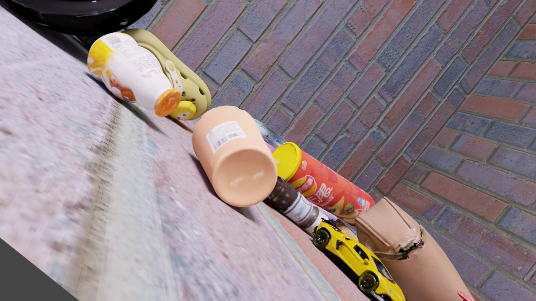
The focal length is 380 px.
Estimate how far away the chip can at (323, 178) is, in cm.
66.6
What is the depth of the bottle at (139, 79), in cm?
42.5
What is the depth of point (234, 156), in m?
0.350
